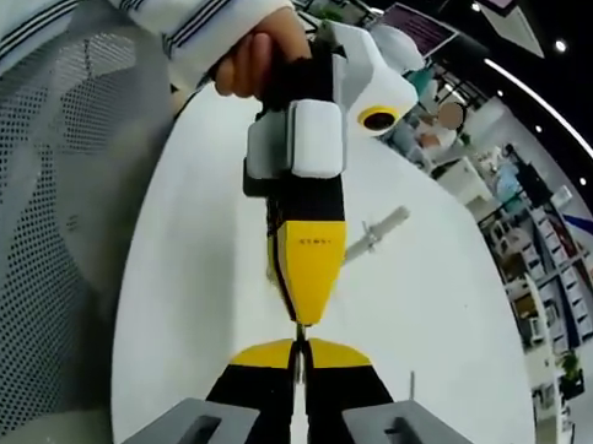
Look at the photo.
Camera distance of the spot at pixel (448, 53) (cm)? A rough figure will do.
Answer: 137 cm
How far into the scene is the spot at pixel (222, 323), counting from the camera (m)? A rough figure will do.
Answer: 0.18 m
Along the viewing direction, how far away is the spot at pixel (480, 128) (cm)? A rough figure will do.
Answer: 428 cm
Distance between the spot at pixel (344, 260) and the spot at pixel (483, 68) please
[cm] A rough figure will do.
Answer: 622 cm
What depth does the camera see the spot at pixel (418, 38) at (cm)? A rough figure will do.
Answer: 56 cm
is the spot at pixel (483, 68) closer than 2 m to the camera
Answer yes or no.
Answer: no
